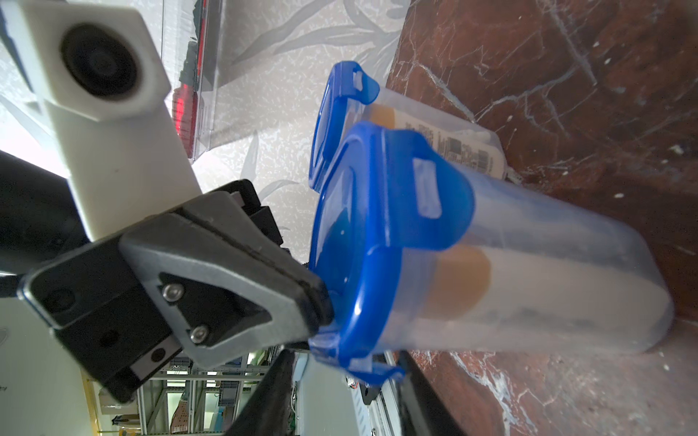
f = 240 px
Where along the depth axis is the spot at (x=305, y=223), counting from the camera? The spot at (x=305, y=223) sits about 0.674 m away.
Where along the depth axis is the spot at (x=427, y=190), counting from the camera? The spot at (x=427, y=190) sits about 0.063 m away.
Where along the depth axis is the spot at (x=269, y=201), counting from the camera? The spot at (x=269, y=201) sits about 0.633 m away.
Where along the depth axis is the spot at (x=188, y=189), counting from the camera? The spot at (x=188, y=189) sits about 0.131 m away.
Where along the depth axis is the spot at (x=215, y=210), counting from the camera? The spot at (x=215, y=210) sits about 0.107 m away.
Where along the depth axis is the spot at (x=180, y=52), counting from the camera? The spot at (x=180, y=52) sits about 0.409 m away.
